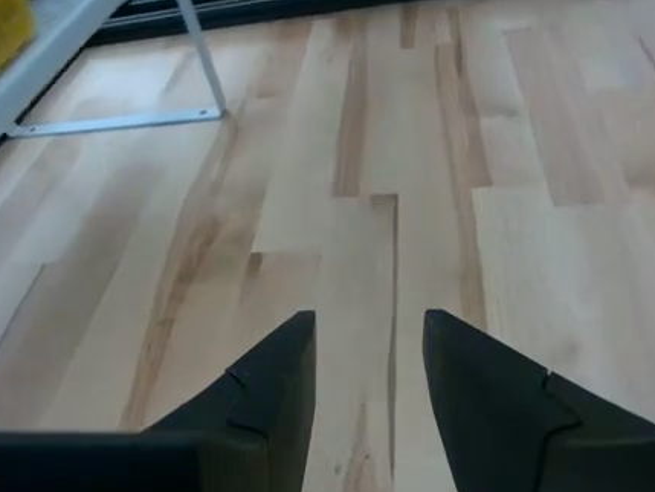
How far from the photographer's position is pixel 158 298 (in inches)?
11.31

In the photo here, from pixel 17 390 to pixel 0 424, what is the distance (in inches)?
0.71

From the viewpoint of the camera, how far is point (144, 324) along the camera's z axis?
0.905 ft

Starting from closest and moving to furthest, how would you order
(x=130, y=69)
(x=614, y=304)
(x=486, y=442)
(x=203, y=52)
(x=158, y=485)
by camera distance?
(x=158, y=485)
(x=486, y=442)
(x=614, y=304)
(x=203, y=52)
(x=130, y=69)

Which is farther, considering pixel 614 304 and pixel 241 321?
pixel 241 321

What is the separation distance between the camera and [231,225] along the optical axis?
0.318m

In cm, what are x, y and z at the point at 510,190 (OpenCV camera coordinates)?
(10.9, -3.3, 29.3)

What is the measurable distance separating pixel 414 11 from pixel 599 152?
253 mm

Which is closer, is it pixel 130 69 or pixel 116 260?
pixel 116 260

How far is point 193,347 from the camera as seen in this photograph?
259 mm

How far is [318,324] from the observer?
255mm

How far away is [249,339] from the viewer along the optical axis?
0.257m

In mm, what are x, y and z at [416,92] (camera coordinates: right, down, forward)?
(68, -119, 380)

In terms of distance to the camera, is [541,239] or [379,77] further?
[379,77]

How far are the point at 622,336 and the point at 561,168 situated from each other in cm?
11.7

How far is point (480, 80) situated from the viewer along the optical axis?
0.375m

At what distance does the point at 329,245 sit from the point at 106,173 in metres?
0.205

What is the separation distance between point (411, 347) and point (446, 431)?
0.479 feet

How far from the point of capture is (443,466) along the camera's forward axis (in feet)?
0.650

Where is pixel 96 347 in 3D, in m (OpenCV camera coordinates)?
(-0.127, 0.056, 0.271)

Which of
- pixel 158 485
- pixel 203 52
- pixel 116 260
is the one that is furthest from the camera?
pixel 203 52

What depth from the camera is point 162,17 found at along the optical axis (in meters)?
0.535

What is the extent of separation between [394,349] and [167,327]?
125mm
